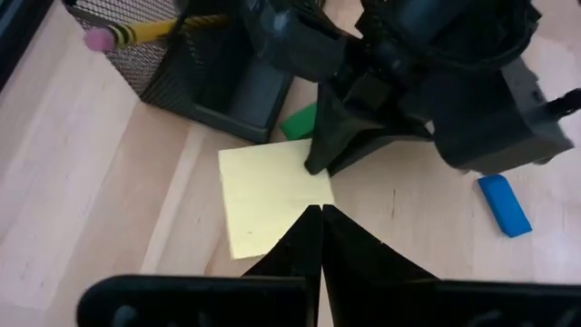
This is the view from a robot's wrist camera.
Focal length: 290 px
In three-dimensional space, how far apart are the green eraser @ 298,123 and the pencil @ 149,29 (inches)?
Around 4.7 in, point to point.
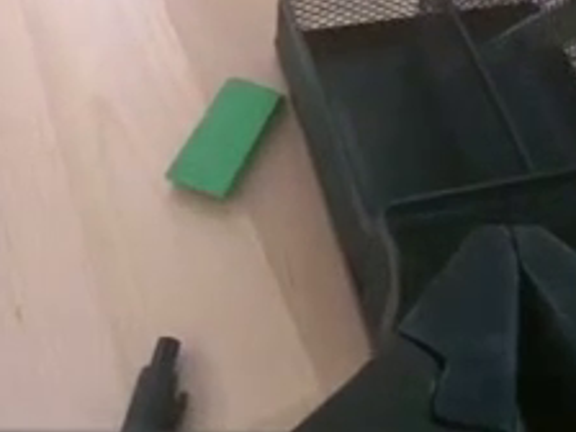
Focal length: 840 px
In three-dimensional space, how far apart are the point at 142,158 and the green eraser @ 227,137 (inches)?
Around 1.1 in, point to point.
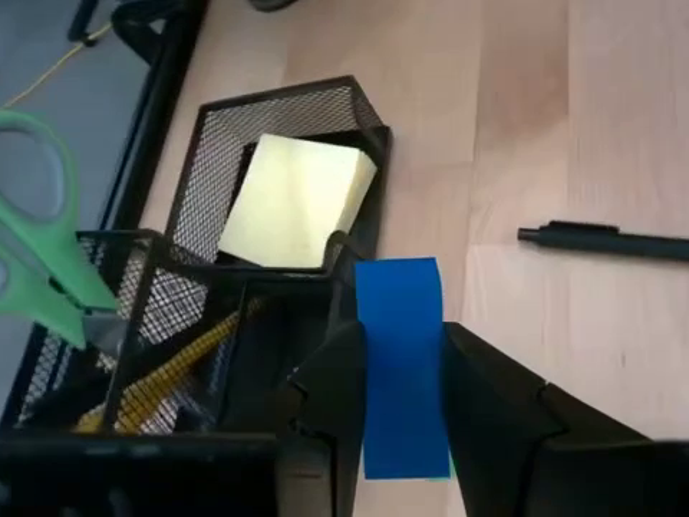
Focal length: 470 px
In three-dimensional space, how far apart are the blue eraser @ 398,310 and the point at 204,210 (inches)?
Around 8.5 in, point to point.
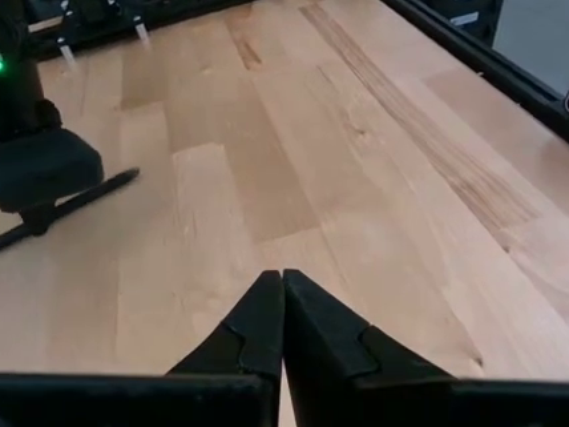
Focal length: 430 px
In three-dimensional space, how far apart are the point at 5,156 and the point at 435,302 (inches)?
Around 10.4 in, point to point.
